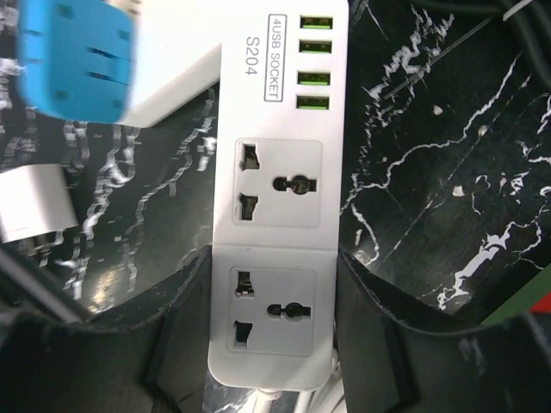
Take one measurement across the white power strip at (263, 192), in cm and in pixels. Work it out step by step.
Actual size ~ 4.8 cm
Edge pixels: (215, 191), (339, 196)
Apparent size = sqrt((339 - 215)**2 + (196 - 191)**2) = 124 px
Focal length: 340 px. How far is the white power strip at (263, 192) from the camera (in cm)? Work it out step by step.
Depth = focal length * actual size / apparent size = 340 * 4.8 / 124 = 13.2 cm
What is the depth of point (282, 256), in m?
0.131
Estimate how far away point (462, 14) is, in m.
0.174
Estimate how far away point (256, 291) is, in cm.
13.2
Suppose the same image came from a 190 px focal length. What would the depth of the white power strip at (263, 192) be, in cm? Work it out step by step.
Depth = focal length * actual size / apparent size = 190 * 4.8 / 124 = 7.4 cm
